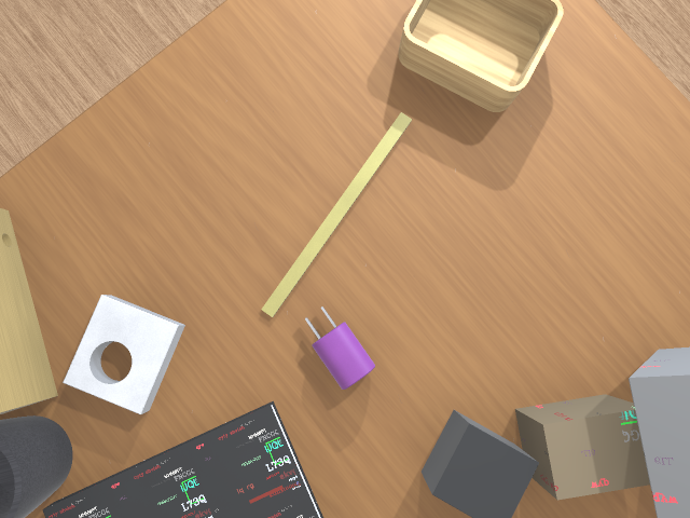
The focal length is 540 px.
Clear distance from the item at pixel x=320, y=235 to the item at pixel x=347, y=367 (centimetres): 2
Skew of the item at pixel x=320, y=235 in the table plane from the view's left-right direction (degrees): 55
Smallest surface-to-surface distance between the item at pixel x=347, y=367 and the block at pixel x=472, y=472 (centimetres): 6
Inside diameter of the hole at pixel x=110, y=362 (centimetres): 3
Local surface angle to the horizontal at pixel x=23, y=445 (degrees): 88
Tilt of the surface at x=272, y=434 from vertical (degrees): 90
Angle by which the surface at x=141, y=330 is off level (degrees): 0
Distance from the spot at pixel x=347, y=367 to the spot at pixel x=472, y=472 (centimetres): 10
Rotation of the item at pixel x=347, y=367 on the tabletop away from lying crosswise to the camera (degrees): 55
